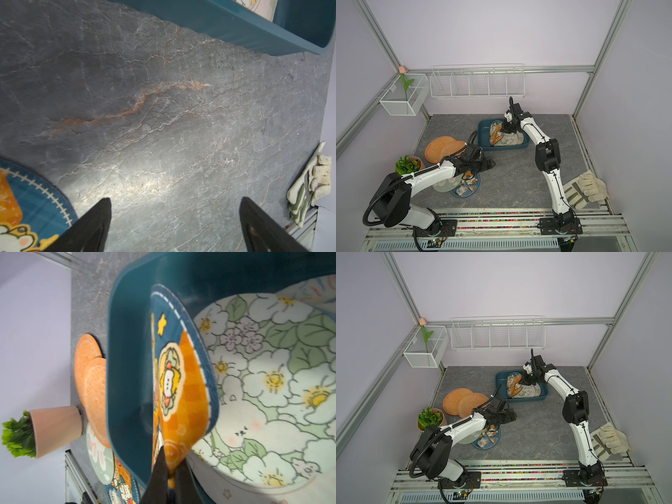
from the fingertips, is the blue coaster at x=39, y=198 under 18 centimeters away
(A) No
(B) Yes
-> (B)
